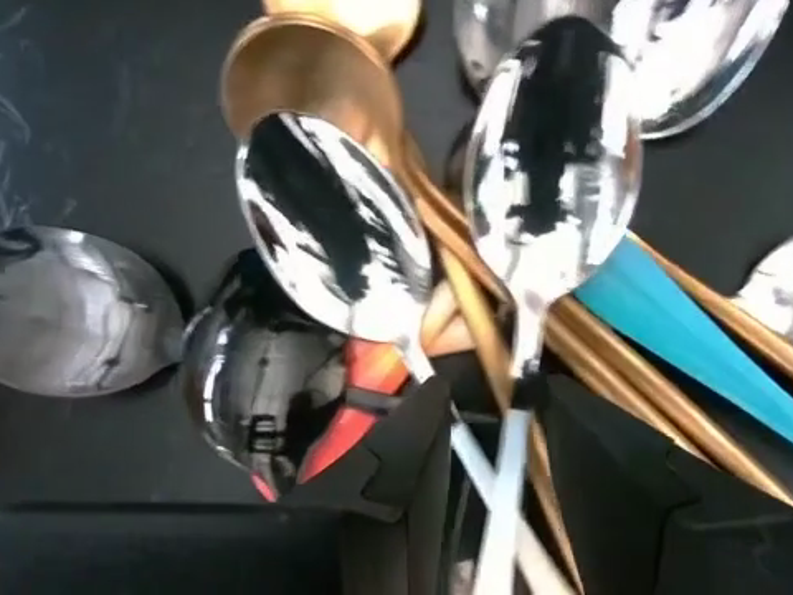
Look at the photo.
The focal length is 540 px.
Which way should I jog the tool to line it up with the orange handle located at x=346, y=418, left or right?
From what I can see, left.
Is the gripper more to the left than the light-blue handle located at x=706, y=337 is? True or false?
True.
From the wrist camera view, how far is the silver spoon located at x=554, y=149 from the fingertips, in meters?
roughly 0.049 m
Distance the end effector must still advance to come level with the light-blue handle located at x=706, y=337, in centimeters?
0.5 cm.
